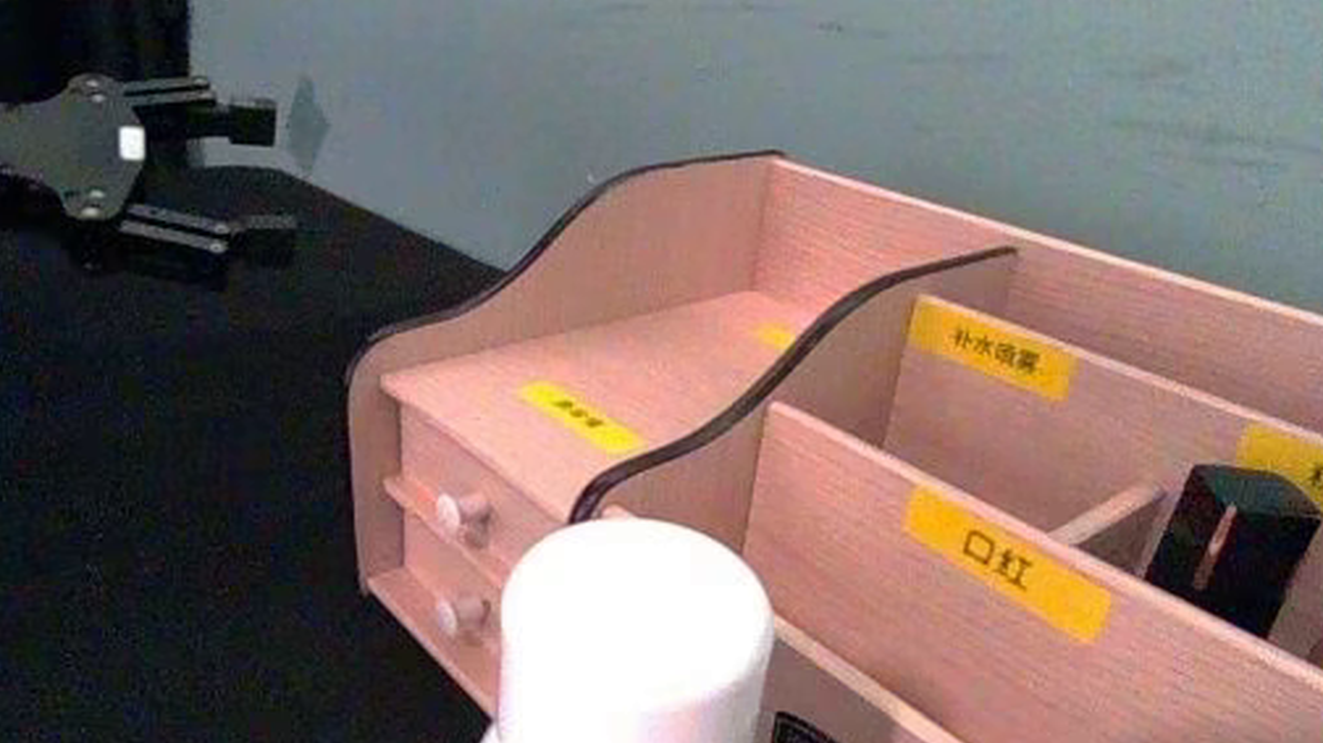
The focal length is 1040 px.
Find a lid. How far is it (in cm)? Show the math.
Location: (636, 628)
Edge pixels: (502, 665), (761, 677)
Apparent span = √((761 - 502)² + (677 - 665)²) = 259 px
Physical span ≈ 3.2 cm
Depth = focal length · physical span / apparent span = 1040 · 3.2 / 259 = 12.8 cm
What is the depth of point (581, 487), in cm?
28.0
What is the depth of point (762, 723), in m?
0.23
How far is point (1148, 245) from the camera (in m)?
0.38
